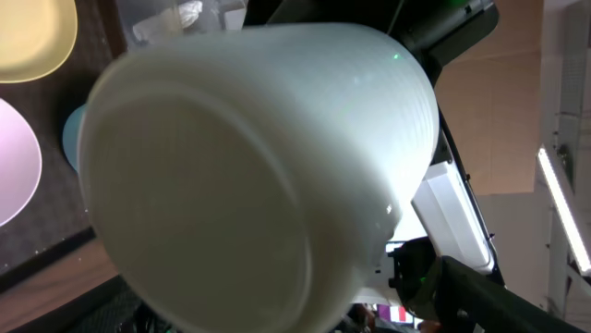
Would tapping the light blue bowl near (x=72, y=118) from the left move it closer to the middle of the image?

Yes

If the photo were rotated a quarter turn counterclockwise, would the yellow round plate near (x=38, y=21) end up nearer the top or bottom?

Bottom

